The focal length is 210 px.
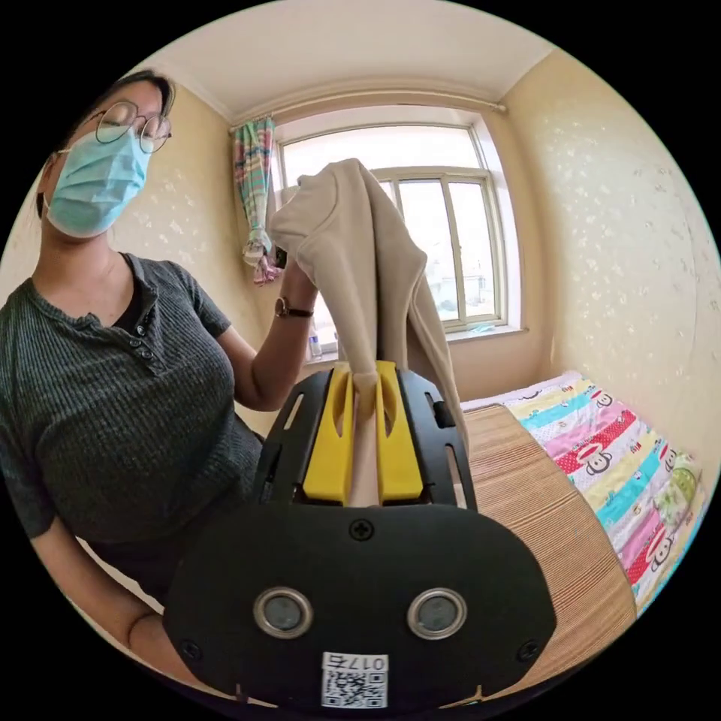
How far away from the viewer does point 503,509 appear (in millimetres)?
532

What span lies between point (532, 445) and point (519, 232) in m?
1.492

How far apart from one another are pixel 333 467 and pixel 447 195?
77.92 inches

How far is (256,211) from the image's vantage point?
106.4 centimetres

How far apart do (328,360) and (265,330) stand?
1.821ft

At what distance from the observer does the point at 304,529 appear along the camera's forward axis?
4.3cm

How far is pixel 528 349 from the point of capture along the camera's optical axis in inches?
54.64

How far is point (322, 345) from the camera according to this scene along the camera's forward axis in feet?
5.474

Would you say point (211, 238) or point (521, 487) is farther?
point (211, 238)

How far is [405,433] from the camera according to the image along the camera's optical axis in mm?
77

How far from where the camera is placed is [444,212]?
1.324m

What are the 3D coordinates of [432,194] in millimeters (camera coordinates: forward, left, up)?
(1281, -590, 1372)

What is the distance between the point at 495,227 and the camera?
1.286 meters

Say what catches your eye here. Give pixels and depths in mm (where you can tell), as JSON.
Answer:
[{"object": "colourful cartoon-print sheet", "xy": [623, 466]}, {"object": "patterned curtain", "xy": [254, 195], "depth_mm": 1019}, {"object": "striped brown mat", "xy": [541, 518]}, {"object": "window", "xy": [443, 240]}]

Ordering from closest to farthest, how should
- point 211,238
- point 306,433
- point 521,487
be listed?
point 306,433, point 521,487, point 211,238

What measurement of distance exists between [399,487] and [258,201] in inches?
65.12

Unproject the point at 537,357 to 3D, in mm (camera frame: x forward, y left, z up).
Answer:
(1399, -1512, 83)

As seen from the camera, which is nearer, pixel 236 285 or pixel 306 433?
pixel 306 433
